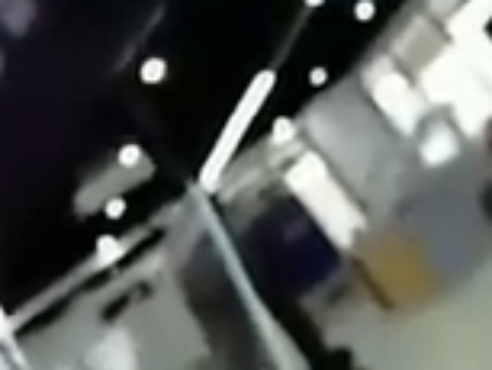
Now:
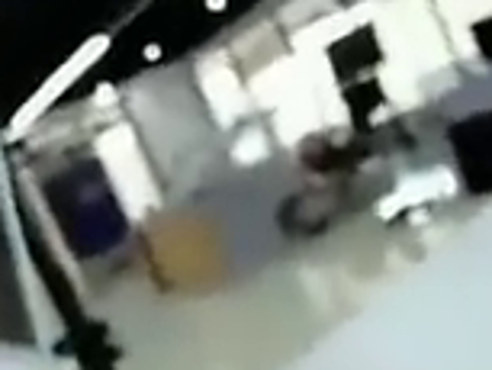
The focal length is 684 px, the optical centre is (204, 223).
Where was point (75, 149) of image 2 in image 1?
[268, 190]
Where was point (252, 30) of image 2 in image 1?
[407, 29]
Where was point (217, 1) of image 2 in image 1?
[365, 10]
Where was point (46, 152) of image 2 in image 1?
[241, 200]
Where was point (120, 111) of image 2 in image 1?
[302, 142]
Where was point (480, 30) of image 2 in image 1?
out of view
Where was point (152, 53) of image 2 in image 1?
[318, 77]
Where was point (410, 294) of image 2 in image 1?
out of view
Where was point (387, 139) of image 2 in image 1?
out of view
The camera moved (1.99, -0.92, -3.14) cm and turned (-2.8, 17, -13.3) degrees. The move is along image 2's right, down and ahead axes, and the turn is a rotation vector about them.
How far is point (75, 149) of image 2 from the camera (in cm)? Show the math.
In image 1: (268, 190)
Lens distortion: small
Without the rotation = (268, 190) rotated by (2.8, -17, 13.3) degrees = (75, 148)
Shift in y = 148 - 149 = -1 px, too small to triangulate
Estimated depth ≈ 531.6 cm
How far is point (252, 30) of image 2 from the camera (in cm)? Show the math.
In image 1: (407, 29)
Lens distortion: too large to triangulate
Estimated depth ≈ 518.6 cm
